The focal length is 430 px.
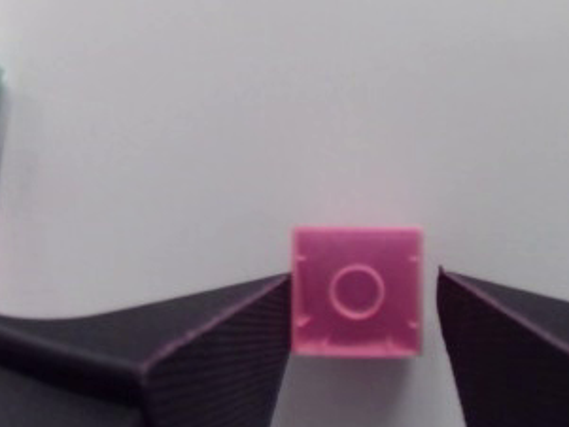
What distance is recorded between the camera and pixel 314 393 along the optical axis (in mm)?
121

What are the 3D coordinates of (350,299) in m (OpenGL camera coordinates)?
(0.015, -0.020, -0.096)

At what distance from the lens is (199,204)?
13.6 centimetres

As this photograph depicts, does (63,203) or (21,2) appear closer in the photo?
(63,203)

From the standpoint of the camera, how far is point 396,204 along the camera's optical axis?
122 mm

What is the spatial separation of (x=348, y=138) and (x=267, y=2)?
0.060m

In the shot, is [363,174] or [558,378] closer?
[558,378]

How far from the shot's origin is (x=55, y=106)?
0.156m

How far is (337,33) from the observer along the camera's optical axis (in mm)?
132

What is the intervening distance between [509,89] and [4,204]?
0.200 metres

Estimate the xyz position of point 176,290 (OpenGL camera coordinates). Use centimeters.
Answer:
(-3.5, -2.5, -13.4)

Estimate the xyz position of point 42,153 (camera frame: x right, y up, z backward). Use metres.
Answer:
(-0.100, 0.021, -0.154)

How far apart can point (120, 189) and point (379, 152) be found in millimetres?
89

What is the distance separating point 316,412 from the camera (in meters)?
0.120

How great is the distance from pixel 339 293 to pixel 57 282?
111mm

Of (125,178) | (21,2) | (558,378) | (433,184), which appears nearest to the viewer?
(558,378)

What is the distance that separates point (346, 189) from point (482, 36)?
69mm

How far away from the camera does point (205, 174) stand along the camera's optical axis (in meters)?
0.136

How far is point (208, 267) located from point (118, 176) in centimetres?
4.7

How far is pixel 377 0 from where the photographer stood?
13.1cm

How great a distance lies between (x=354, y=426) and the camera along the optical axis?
117mm

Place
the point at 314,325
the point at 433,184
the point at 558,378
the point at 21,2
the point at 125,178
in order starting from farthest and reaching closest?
the point at 21,2 → the point at 125,178 → the point at 433,184 → the point at 314,325 → the point at 558,378
